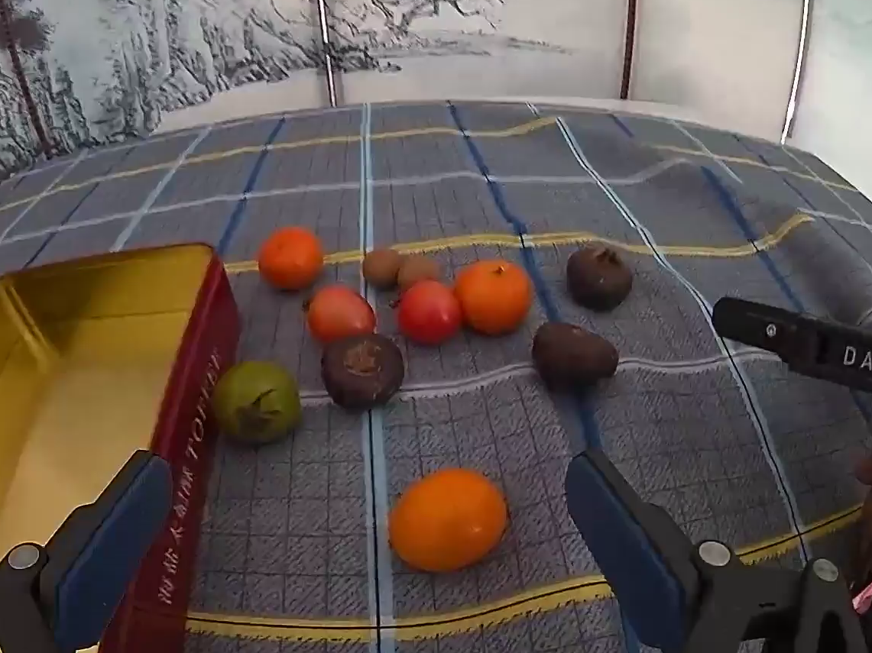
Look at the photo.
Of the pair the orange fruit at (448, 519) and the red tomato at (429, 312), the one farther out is the red tomato.
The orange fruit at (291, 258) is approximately 3.8 centimeters in width.
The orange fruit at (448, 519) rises 3.2 centimeters from the work surface.
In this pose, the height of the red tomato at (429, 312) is 2.6 centimeters.
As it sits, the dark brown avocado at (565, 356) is 2.7 centimeters tall.
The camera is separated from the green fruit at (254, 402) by 18.3 centimeters.
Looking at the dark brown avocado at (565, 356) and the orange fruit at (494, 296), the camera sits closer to the dark brown avocado.
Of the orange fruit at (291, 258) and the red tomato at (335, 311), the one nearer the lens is the red tomato.
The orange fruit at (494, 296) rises 3.2 centimeters from the work surface.
